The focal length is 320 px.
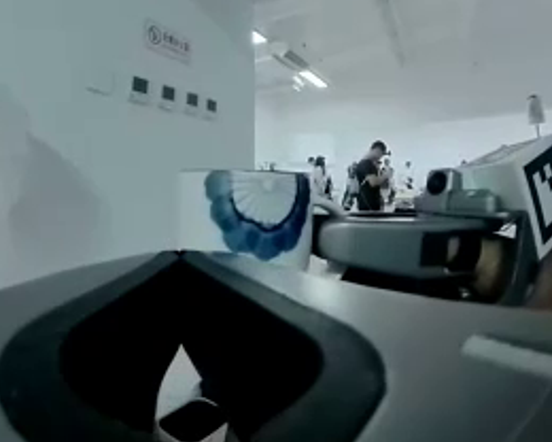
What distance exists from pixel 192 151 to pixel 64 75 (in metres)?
0.583

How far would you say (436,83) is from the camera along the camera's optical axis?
4561 mm

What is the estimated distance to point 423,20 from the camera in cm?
343.7

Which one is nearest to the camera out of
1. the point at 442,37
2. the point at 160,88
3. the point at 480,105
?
the point at 160,88

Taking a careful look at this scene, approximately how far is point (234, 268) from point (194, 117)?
46.17 inches

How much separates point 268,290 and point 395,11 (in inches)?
165.73

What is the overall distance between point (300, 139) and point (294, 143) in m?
0.126

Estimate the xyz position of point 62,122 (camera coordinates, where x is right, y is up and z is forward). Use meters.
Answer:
(-0.545, 0.226, 0.678)

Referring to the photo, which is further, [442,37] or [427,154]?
[427,154]

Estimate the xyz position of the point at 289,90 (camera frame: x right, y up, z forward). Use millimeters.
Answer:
(291, 2056, 4958)

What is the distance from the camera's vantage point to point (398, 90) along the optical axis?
477.0cm

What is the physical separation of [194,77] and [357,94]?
4448mm

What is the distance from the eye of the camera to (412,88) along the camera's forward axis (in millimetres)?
4692

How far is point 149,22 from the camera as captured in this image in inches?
34.75

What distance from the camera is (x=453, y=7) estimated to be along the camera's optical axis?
314.6cm

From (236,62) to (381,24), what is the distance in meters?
3.089

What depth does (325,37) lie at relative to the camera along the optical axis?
3838 mm

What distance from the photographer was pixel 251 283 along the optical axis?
94mm

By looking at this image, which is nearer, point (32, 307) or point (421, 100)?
point (32, 307)

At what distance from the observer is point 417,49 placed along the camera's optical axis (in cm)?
405.4

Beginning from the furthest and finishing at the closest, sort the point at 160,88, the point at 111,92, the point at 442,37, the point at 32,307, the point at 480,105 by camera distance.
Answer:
the point at 480,105
the point at 442,37
the point at 160,88
the point at 111,92
the point at 32,307

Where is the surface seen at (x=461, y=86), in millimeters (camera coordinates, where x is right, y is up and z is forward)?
(2881, 1771, 4452)

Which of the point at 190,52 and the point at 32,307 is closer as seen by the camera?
the point at 32,307
